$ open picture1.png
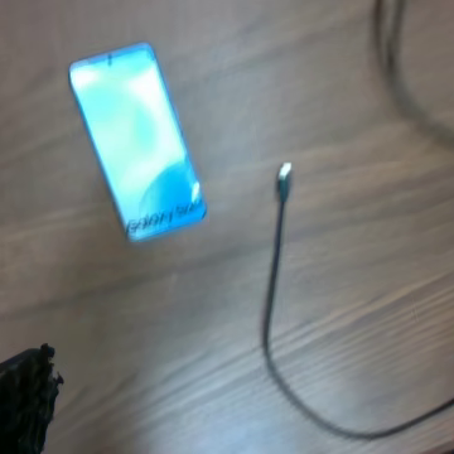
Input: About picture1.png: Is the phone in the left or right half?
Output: left
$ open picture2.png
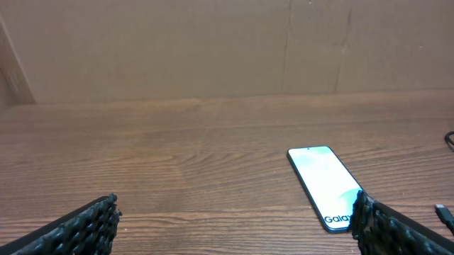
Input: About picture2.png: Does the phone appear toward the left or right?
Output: right
